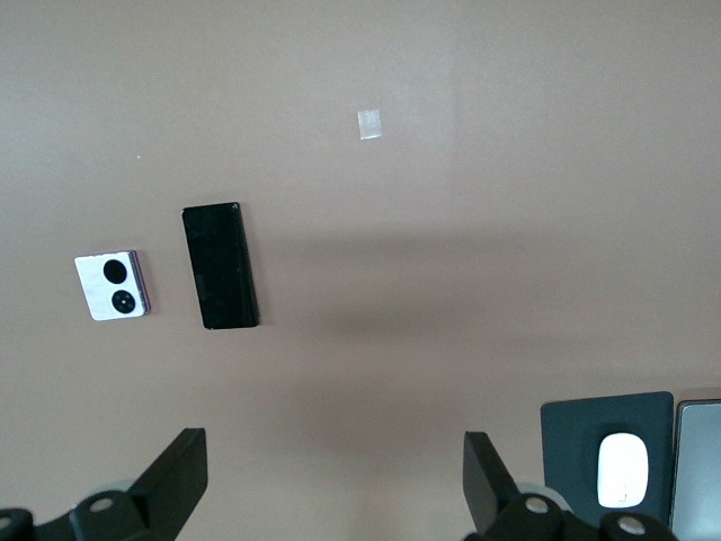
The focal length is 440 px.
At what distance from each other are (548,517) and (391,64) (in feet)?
1.534

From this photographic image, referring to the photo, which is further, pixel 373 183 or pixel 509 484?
pixel 373 183

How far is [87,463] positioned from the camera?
2.100 ft

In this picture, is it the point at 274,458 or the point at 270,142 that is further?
the point at 274,458

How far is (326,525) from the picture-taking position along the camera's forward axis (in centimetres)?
63.4

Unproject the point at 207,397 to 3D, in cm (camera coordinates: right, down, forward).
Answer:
(-21.4, 16.7, 59.5)

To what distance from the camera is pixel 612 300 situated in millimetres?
517

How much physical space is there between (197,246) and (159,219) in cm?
6.0

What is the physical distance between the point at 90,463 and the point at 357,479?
1.301 feet

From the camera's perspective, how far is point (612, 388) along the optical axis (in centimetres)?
54.4

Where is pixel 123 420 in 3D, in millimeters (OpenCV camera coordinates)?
(-343, 207, 616)

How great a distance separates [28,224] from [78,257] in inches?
3.08

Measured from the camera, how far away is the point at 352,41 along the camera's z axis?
46.8 centimetres

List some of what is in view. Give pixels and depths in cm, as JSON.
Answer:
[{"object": "lavender phone", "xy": [113, 286], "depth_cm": 55.2}]

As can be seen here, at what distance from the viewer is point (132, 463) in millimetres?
634

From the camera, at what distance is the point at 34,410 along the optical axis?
62.4cm

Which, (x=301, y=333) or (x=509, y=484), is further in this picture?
(x=301, y=333)

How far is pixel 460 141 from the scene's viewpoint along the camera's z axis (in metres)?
0.486
